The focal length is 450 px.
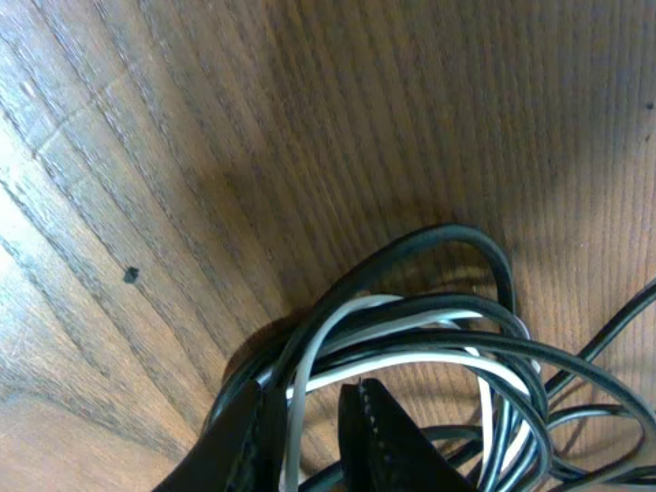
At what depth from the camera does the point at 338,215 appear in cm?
10.6

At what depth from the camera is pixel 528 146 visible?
0.381ft

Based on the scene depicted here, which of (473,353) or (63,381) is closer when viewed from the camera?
(63,381)

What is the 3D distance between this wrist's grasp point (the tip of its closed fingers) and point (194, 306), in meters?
0.03

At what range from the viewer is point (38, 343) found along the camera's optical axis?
0.311 feet

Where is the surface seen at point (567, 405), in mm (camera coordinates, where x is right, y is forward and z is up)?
(102, 193, -68)

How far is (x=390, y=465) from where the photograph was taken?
0.203 feet

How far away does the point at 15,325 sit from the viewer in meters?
0.09

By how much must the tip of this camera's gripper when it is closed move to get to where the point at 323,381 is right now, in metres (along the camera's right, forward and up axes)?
(0.004, 0.016, 0.000)

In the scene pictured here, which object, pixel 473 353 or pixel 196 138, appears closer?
pixel 196 138

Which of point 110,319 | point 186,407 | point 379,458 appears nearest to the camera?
point 379,458

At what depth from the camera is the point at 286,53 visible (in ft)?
0.28

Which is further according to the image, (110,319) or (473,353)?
(473,353)

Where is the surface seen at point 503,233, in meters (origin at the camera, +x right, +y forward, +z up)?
(0.050, 0.128, 0.004)

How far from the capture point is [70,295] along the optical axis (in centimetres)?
9.2

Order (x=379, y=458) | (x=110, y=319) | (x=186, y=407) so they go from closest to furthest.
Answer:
(x=379, y=458)
(x=110, y=319)
(x=186, y=407)

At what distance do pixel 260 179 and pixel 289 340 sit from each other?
0.04 meters

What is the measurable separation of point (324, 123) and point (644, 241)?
0.13m

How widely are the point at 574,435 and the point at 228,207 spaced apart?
0.20 meters

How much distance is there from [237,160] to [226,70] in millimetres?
18

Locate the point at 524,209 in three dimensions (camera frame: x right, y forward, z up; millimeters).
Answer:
(55, 127, 10)

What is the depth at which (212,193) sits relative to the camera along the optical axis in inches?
3.64

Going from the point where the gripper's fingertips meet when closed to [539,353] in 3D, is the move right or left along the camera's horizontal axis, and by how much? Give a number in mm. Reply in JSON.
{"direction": "right", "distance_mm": 63}

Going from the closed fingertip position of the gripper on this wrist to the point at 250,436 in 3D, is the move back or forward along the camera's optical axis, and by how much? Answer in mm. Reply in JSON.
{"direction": "back", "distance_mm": 22}

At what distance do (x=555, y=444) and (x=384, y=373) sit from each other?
12.2 centimetres

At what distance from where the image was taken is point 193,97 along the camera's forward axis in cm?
8.2

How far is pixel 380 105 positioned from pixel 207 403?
0.09 meters
